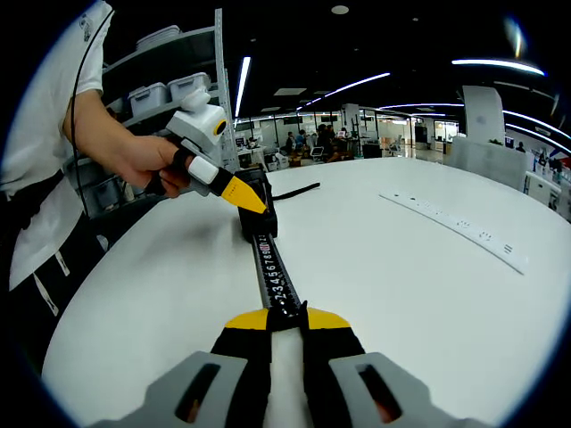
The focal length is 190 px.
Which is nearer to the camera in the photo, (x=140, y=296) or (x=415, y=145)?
(x=140, y=296)

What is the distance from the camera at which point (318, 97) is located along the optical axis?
504.3 cm

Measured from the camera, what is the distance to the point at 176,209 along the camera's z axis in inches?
17.31

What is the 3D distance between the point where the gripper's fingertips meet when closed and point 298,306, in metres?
0.010

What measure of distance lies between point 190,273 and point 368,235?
0.211 meters

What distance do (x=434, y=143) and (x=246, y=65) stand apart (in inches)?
229.60

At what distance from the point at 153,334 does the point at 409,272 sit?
0.763 ft

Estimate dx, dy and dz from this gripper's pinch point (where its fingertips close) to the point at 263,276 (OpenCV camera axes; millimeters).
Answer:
(-25, -15, 24)

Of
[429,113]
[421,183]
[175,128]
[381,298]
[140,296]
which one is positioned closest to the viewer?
[381,298]

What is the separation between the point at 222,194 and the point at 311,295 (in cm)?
14.3

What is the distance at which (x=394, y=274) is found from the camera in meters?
0.145

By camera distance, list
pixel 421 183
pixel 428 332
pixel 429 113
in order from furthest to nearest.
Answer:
pixel 429 113 → pixel 421 183 → pixel 428 332

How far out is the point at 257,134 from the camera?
550.4 centimetres

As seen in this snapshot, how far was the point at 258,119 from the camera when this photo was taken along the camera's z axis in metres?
5.393

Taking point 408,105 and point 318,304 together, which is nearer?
point 318,304

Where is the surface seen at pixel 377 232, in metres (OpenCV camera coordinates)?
(0.109, 0.015, 0.214)

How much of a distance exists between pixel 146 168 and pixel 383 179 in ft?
1.620

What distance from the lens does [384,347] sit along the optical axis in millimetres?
88

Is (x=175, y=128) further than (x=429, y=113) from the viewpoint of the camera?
No

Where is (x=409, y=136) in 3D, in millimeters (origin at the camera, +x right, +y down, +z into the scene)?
(3978, -2763, 4887)

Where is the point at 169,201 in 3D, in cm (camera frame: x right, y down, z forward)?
(-39.9, -6.1, 54.2)

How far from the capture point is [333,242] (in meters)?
0.208

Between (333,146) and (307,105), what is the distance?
215.5cm

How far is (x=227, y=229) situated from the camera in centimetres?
27.8

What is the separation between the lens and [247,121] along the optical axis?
5400 mm

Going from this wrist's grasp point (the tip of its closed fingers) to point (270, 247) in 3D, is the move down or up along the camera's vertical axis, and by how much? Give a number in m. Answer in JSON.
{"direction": "up", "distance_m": 0.033}

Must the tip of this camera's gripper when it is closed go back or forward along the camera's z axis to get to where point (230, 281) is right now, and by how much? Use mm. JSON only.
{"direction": "forward", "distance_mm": 45}
